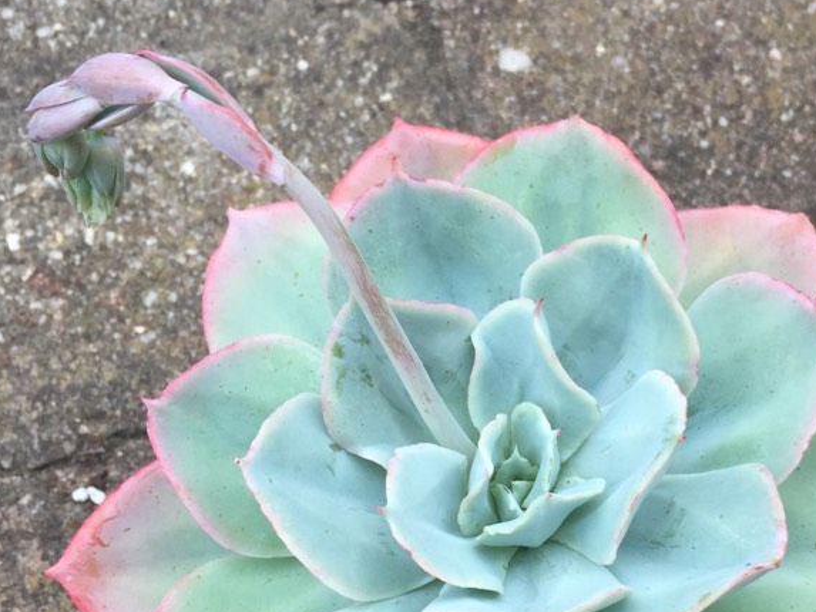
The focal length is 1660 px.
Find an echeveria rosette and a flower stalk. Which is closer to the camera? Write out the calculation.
Echeveria rosette: at (523, 550), depth ≈ 39.1 cm
Flower stalk: at (241, 143), depth ≈ 29.6 cm
Depths: 29.6 < 39.1
Closer to the camera: flower stalk
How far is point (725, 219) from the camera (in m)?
0.412
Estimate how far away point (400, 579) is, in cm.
38.3
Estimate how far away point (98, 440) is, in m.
0.499
